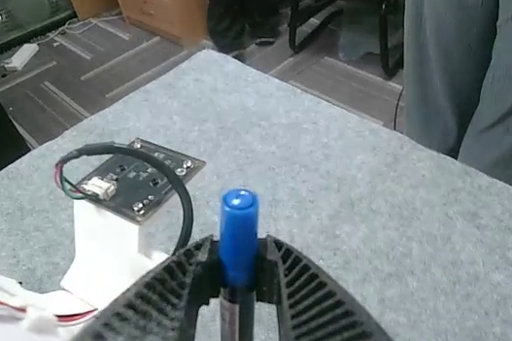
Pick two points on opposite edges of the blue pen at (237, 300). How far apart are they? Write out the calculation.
Real size ≈ 1.0 cm
Edge pixels: (221, 300), (255, 300)
Apparent size = 255 - 221 = 34 px
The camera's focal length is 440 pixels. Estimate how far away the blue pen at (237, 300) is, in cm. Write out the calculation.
Distance = focal length · real size / apparent size = 440 · 1.0 / 34 = 12.9 cm
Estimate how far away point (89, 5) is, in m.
2.281
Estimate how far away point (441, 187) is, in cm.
48.3
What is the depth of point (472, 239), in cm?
43.6
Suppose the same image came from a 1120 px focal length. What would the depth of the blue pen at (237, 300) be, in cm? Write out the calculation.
Distance = focal length · real size / apparent size = 1120 · 1.0 / 34 = 32.9 cm
